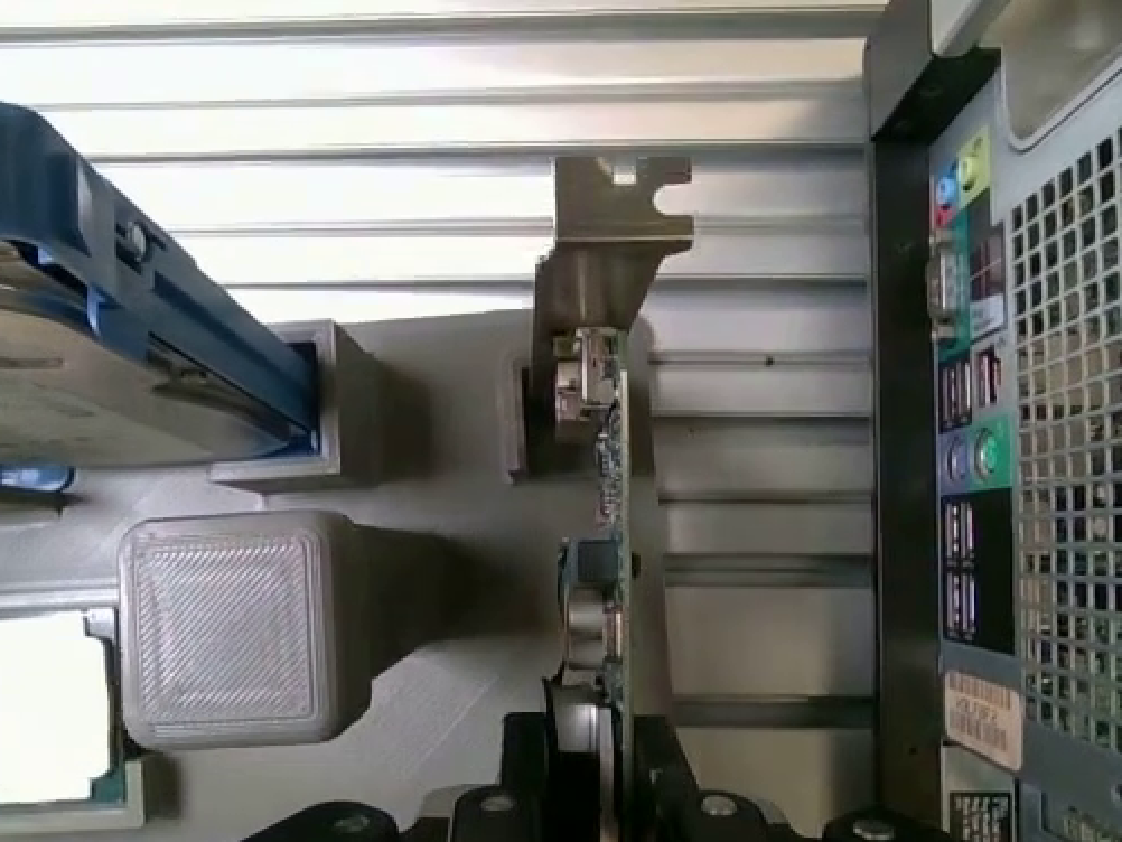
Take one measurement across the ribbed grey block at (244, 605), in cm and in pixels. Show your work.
True size: about 2.9 cm
Opposite edges: (240, 514), (251, 744)
Size in the image = sqrt((251 - 240)^2 + (744 - 514)^2) = 230 px
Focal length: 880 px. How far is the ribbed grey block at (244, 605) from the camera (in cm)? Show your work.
Depth = focal length * true size / size in the image = 880 * 2.9 / 230 = 11.1 cm
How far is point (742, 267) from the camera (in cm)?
25.7
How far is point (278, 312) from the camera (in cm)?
26.4
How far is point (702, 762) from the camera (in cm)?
25.0
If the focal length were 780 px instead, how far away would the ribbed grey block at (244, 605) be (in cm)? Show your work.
Depth = focal length * true size / size in the image = 780 * 2.9 / 230 = 9.8 cm
